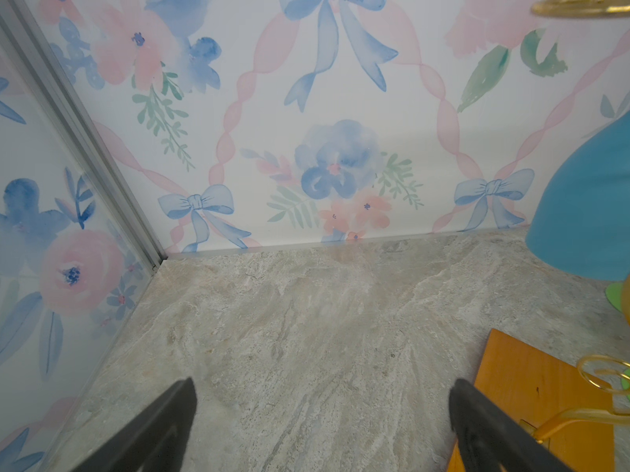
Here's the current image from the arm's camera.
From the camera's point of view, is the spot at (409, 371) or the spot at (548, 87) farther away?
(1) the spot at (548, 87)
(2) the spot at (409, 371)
1
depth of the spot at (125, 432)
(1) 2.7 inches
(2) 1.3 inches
1
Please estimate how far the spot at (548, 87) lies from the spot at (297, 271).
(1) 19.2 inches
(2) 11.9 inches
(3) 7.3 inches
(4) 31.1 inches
1
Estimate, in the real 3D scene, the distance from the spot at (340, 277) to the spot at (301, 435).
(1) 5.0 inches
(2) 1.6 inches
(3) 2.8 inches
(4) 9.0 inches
4
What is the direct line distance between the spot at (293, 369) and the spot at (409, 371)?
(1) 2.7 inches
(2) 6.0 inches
2
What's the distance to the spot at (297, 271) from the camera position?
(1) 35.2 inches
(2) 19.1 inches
2
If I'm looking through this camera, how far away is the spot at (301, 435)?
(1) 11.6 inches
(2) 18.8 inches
1
